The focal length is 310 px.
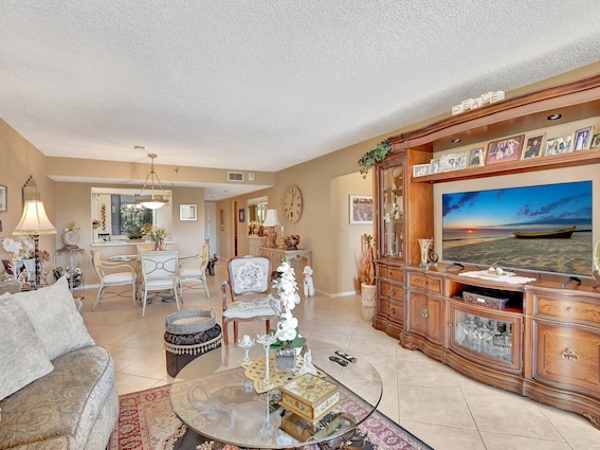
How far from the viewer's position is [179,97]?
9.27ft

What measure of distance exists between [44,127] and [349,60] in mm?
3627

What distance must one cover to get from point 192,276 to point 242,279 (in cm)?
204

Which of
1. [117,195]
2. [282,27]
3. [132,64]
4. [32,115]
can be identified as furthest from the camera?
[117,195]

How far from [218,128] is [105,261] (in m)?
3.44

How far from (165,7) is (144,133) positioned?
2.60 metres

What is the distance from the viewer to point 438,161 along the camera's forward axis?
311 centimetres

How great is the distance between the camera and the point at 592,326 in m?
2.07

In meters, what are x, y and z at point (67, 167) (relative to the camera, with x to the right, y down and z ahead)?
(-3.96, -0.97, 5.30)

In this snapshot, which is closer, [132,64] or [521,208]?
[132,64]

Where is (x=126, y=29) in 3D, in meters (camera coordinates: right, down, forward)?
(-1.01, -1.13, 1.81)

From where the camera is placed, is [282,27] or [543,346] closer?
[282,27]

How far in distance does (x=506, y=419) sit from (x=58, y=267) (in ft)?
18.6

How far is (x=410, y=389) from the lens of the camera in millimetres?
2479

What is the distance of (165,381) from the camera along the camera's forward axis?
102 inches

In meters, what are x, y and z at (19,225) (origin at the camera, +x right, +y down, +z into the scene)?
(-2.68, 0.00, 2.98)

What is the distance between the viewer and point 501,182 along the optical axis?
2.88 meters

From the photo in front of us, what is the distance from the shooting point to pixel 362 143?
4.56 m

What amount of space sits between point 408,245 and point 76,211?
20.5ft

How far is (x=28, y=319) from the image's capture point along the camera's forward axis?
5.90 feet

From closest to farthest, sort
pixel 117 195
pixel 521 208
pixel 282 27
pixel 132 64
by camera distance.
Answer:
pixel 282 27 → pixel 132 64 → pixel 521 208 → pixel 117 195

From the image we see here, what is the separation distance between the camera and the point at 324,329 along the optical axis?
382cm

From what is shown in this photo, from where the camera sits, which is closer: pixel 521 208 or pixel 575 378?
pixel 575 378
